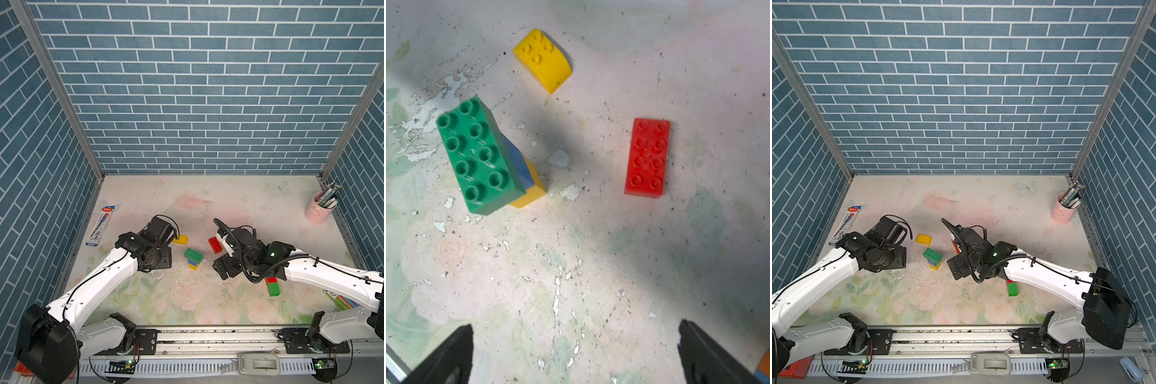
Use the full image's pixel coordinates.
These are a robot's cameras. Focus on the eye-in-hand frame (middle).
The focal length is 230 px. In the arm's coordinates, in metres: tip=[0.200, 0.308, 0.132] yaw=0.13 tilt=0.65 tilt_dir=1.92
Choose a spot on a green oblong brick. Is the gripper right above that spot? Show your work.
Green oblong brick: at (478, 154)
Going straight down, the gripper lands at: (591, 285)
Gap right in the picture ≈ -0.059 m
Gap up in the picture ≈ 0.081 m
Picture right, in the arm's axes = (cos(yaw), sin(yaw)) = (cos(0.13), sin(0.13)) = (0.992, 0.130)
Picture up, in the arm's axes = (-sin(yaw), cos(yaw)) = (-0.130, 0.992)
Move = gap right * picture right + gap up * picture up = -0.059 * (0.992, 0.130) + 0.081 * (-0.130, 0.992) = (-0.069, 0.073) m
Target = tip + move = (0.200, 0.308) + (-0.069, 0.073) = (0.131, 0.381) m
Length of the move = sqrt((-0.069)^2 + 0.073^2) = 0.100 m
Lined up (within 0.02 m)? 0.100 >= 0.02, so no
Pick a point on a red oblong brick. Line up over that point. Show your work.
Red oblong brick: at (646, 156)
Going straight down, the gripper lands at: (591, 285)
Gap right in the picture ≈ 0.049 m
Gap up in the picture ≈ 0.107 m
Picture right, in the arm's axes = (cos(yaw), sin(yaw)) = (cos(0.13), sin(0.13)) = (0.992, 0.130)
Picture up, in the arm's axes = (-sin(yaw), cos(yaw)) = (-0.130, 0.992)
Move = gap right * picture right + gap up * picture up = 0.049 * (0.992, 0.130) + 0.107 * (-0.130, 0.992) = (0.035, 0.113) m
Target = tip + move = (0.200, 0.308) + (0.035, 0.113) = (0.235, 0.421) m
Length of the move = sqrt(0.035^2 + 0.113^2) = 0.118 m
Lined up to begin with (within 0.02 m)? 0.118 >= 0.02, so no
